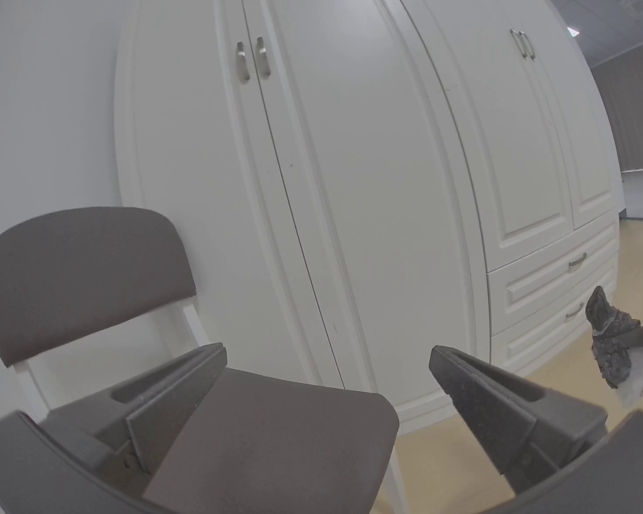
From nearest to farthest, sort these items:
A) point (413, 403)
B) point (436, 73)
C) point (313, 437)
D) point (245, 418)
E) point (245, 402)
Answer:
point (313, 437) → point (245, 418) → point (245, 402) → point (436, 73) → point (413, 403)

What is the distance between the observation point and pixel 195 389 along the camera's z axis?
72mm

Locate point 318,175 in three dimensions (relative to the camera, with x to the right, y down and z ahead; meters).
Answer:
(-0.006, -0.158, 0.422)

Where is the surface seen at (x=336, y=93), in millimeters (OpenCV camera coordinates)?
(30, -333, 391)

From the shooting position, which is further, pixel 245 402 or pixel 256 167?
pixel 256 167

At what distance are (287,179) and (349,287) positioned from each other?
25.1cm

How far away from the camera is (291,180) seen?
1.387 ft

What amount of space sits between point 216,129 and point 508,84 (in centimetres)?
73.9

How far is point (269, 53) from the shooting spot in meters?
0.37

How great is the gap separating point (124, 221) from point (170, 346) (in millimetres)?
328

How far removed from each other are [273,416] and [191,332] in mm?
259

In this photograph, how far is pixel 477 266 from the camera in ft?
1.50

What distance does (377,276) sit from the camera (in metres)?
0.46

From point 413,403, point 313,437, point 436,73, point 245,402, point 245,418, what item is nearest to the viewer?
point 313,437

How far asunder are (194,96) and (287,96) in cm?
21.5

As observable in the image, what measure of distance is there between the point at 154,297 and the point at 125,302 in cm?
5.3

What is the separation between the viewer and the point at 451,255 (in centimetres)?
45.3

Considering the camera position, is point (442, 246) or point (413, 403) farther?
point (413, 403)

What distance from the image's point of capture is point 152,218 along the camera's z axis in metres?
0.38

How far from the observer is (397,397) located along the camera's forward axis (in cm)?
51.9

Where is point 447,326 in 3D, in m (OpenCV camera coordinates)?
(0.296, 0.170, 0.483)

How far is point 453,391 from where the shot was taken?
0.231 feet

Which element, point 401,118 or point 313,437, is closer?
point 313,437
